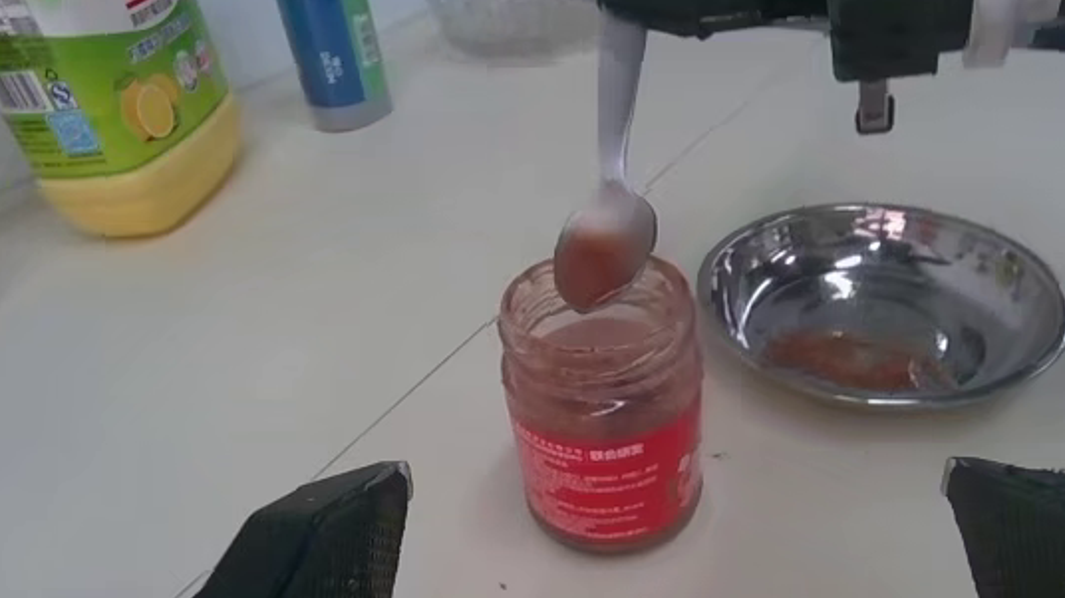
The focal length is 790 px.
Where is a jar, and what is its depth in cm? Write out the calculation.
Pixel: (603, 386)
Opposite edges: (509, 412), (700, 397)
Size in pixels = √((700 - 509)² + (412 - 397)²) = 192 px
Real size ≈ 5.5 cm
Distance = focal length × real size / size in pixels = 790 × 5.5 / 192 = 22.6 cm
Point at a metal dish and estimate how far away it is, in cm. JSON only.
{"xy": [873, 306], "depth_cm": 33.6}
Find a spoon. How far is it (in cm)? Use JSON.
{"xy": [607, 241], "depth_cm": 19.5}
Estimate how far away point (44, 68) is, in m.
0.39
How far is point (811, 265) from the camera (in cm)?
34.8
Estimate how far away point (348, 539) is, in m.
0.08
